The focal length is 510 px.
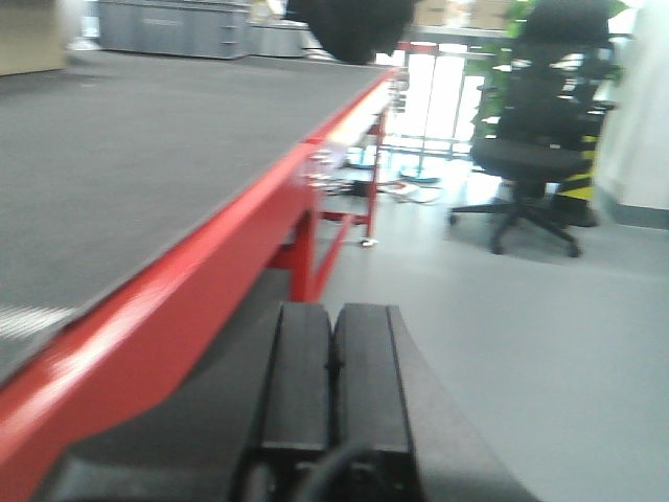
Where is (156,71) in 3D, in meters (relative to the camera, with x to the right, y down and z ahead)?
(-0.533, -0.491, 1.645)

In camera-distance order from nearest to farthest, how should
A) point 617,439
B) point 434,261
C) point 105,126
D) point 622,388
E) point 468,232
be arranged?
1. point 105,126
2. point 617,439
3. point 622,388
4. point 434,261
5. point 468,232

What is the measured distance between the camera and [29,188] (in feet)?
1.414

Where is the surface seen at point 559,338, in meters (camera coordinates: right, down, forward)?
(0.792, 0.378, 1.741)

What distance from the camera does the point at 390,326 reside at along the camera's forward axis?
0.355 feet

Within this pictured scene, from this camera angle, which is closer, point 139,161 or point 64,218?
point 64,218

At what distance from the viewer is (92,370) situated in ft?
0.868

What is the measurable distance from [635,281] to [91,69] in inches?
87.16

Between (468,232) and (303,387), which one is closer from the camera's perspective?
(303,387)

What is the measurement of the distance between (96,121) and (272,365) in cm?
81.2

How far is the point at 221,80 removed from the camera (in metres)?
1.572

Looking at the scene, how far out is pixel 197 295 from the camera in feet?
1.289

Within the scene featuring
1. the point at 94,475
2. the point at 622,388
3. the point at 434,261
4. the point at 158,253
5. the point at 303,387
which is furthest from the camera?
the point at 434,261

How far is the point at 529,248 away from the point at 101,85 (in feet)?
6.442

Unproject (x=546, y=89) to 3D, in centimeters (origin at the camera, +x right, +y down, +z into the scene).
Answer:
(109.0, -66.9, 254.5)

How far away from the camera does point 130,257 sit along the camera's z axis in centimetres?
38.3

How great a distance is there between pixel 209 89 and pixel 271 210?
2.835 ft

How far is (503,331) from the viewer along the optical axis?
1.764 metres

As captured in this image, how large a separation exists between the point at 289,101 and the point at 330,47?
1233 mm

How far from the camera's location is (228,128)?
3.076ft

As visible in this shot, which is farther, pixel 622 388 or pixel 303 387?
pixel 622 388

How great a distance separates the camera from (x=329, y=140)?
0.956 metres

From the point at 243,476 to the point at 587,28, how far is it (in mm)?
2834
